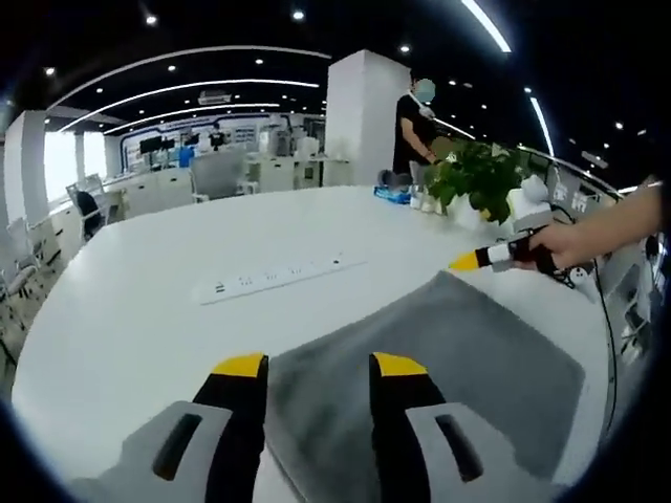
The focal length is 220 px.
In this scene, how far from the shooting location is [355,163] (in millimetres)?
2897

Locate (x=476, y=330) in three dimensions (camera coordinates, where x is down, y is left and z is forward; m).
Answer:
(0.102, -0.202, 0.242)

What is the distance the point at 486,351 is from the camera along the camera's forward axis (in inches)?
8.16

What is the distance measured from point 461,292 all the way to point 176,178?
2.493 meters

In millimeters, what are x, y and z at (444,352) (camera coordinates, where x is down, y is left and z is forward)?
(112, -134, 215)

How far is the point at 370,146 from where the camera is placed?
2826 millimetres

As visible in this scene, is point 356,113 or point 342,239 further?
point 356,113

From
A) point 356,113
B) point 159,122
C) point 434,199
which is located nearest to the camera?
point 434,199

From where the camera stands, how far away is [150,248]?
0.391 m

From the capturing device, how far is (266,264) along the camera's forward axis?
14.50 inches

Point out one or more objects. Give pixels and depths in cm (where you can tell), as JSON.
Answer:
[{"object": "potted plant", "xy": [478, 178], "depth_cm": 50.3}, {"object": "towel", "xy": [441, 357], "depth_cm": 20.9}, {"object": "white table", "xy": [125, 314]}, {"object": "power strip", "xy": [278, 280], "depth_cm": 33.0}]

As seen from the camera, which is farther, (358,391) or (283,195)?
(283,195)

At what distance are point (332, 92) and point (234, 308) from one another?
13.313 feet

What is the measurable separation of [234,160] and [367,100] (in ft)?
6.634

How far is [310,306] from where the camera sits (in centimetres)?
28.4

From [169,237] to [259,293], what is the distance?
349 mm

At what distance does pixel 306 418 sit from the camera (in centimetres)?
15.1

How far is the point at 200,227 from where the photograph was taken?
19.76 inches
